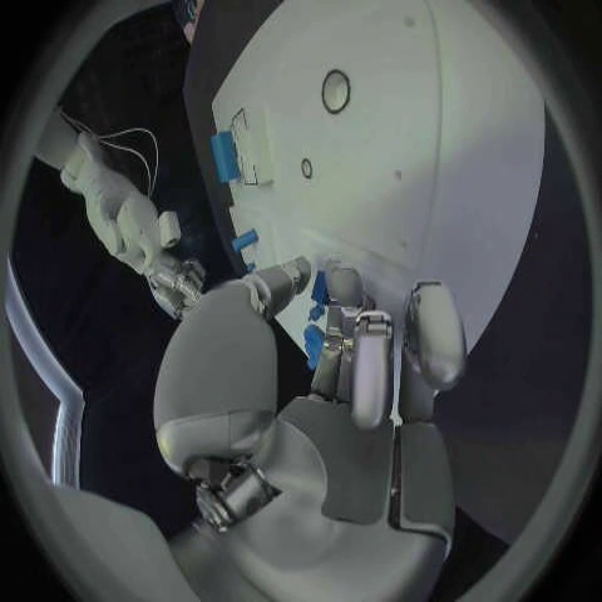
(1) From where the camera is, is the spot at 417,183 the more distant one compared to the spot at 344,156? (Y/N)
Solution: N.
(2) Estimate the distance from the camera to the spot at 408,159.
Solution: The camera is 6.4 centimeters from the spot at 408,159.
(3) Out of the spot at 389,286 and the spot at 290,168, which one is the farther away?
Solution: The spot at 290,168 is the farther one.
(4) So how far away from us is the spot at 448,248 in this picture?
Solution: It's about 6.8 centimeters away.
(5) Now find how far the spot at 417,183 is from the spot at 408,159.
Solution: About 1.1 centimeters.
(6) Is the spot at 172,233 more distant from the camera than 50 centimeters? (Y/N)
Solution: N.
